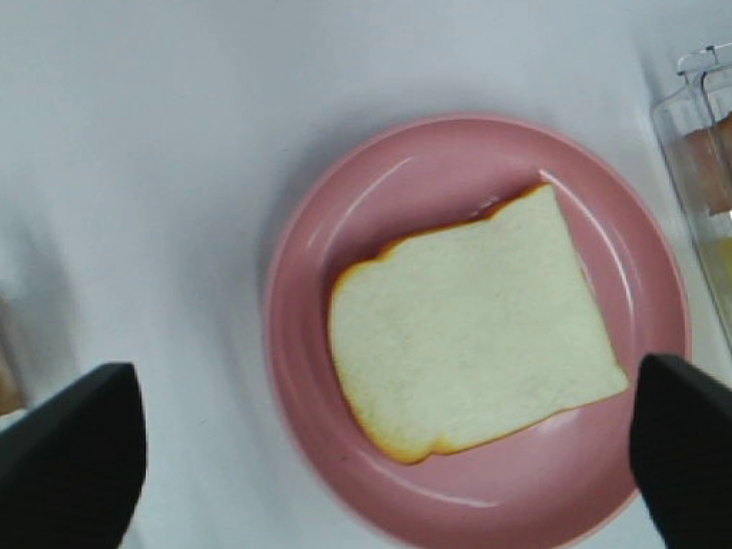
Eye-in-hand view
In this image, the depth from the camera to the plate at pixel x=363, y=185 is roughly 13 inches.
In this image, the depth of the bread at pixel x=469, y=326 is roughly 13 inches.
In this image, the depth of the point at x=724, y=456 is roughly 4 inches.
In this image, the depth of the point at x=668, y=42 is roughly 15 inches.
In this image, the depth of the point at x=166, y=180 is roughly 13 inches.
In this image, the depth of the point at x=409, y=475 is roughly 13 inches.
